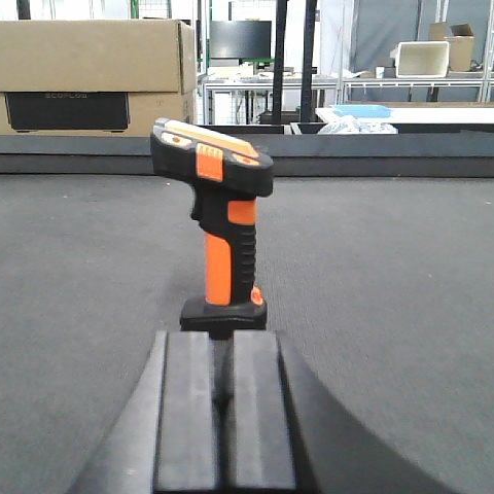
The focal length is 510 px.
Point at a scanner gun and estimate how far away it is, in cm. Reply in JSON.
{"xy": [220, 222], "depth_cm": 41.8}
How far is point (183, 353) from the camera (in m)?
0.11
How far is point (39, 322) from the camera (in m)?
0.48
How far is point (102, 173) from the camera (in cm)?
105.0
